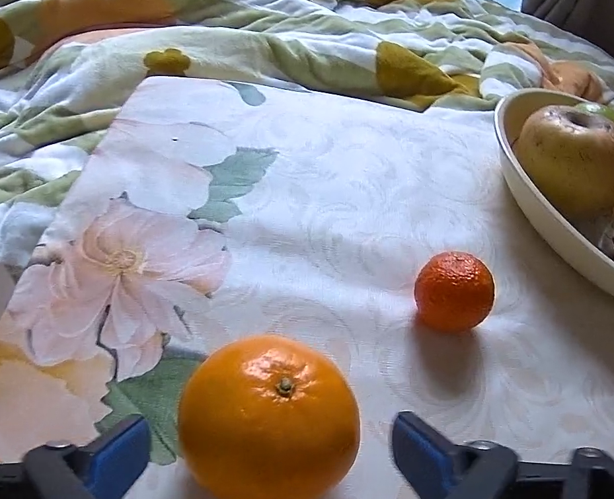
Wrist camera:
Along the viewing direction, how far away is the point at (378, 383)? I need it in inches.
7.6 in
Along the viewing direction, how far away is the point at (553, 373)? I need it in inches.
8.1 in
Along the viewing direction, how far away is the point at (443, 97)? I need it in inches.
24.9 in
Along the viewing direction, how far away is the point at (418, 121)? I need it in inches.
12.7 in
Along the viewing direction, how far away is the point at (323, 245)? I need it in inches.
9.3 in
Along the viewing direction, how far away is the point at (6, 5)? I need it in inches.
28.6 in
